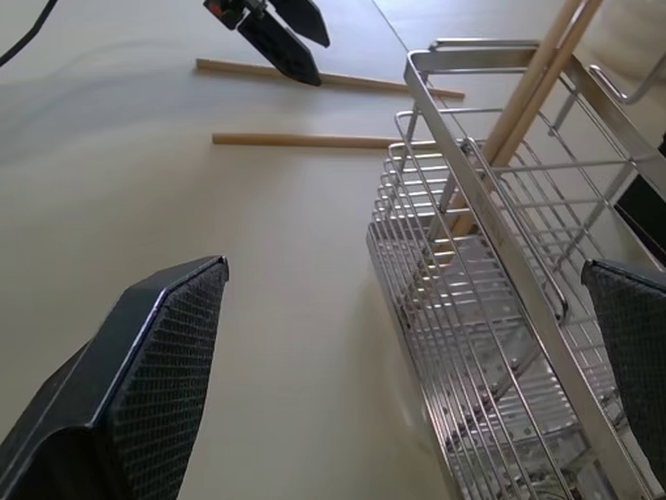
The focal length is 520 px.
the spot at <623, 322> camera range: 0.09 metres.
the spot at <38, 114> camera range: 0.37 metres.
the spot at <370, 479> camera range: 0.25 metres.
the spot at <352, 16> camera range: 0.52 metres.
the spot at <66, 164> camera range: 0.35 metres.
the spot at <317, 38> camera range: 0.40 metres.
